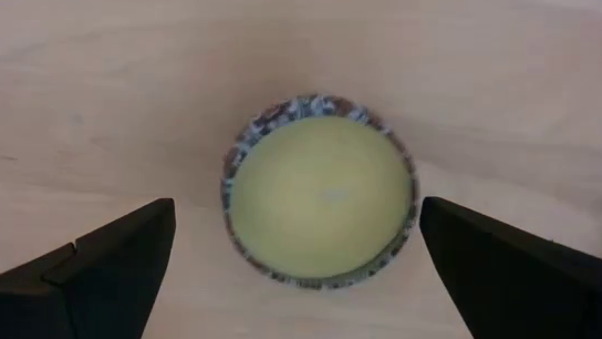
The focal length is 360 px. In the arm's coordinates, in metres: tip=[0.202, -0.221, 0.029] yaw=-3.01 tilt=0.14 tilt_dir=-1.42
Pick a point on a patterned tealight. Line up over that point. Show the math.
Patterned tealight: at (320, 186)
Where the gripper would land: (296, 208)
Offset right in the image ≈ 0.007 m
Offset up in the image ≈ 0.007 m
Image right, in the arm's axes = (cos(yaw), sin(yaw)) = (cos(-3.01), sin(-3.01)) = (-0.991, -0.131)
Image up, in the arm's axes = (-sin(yaw), cos(yaw)) = (0.131, -0.991)
Move = offset right × image right + offset up × image up = 0.007 × (-0.991, -0.131) + 0.007 × (0.131, -0.991) = (-0.006, -0.008) m
Goal = tip + move = (0.202, -0.221) + (-0.006, -0.008) = (0.196, -0.229) m
Length of the move = √((-0.006)² + (-0.008)²) = 0.010 m
Lined up before the move (within 0.02 m)? 0.010 < 0.02, so yes
